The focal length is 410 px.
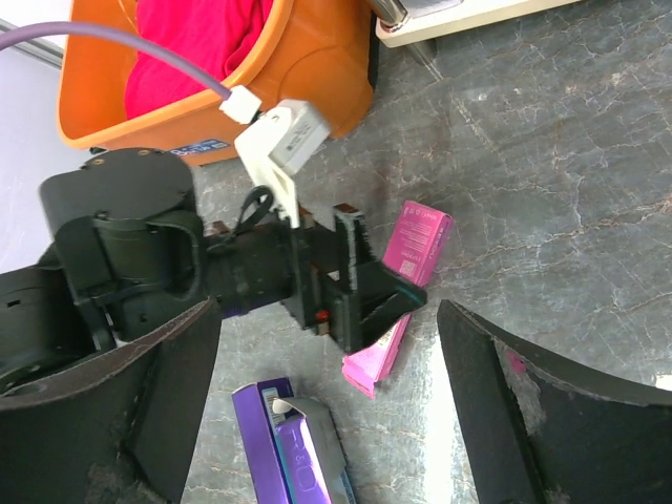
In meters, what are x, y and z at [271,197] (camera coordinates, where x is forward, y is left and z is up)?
(0.258, 0.039, 0.034)

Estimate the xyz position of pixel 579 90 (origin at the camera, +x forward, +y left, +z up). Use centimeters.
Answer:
(32.4, -19.5, 12.9)

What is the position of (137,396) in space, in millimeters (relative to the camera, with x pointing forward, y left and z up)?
(87, 42, -30)

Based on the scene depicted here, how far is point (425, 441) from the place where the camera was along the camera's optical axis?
359 millimetres

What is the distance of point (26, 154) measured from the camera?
0.734 metres

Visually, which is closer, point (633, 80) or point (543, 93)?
point (633, 80)

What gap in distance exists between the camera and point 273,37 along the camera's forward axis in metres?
0.295

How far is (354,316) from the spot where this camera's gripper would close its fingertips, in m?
0.114

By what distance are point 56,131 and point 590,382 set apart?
0.940 metres

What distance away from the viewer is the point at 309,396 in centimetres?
43.7

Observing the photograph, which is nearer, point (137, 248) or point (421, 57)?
point (137, 248)

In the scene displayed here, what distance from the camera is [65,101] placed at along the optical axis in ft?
1.661

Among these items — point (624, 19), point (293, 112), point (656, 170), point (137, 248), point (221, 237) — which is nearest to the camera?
point (137, 248)

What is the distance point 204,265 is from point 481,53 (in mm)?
319

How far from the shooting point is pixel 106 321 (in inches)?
8.55

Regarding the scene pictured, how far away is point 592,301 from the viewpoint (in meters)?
0.301

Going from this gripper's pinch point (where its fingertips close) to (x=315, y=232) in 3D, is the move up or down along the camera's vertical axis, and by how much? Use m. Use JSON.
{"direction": "up", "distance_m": 0.035}

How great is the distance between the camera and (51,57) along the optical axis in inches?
29.55

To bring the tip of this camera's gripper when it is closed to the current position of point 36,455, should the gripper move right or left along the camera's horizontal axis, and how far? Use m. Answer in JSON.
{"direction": "left", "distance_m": 0.041}

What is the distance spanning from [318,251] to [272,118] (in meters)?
0.092

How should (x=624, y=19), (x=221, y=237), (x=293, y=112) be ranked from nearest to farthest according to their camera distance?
(x=293, y=112) < (x=221, y=237) < (x=624, y=19)

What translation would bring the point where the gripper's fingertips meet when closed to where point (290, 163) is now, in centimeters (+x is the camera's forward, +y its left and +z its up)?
(9.4, 2.4, 7.4)

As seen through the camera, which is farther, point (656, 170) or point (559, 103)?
point (559, 103)

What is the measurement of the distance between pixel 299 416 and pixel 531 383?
340 mm

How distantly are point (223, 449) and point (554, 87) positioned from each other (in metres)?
0.520

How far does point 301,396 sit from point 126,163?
31.9 centimetres

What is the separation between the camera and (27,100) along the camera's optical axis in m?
0.735
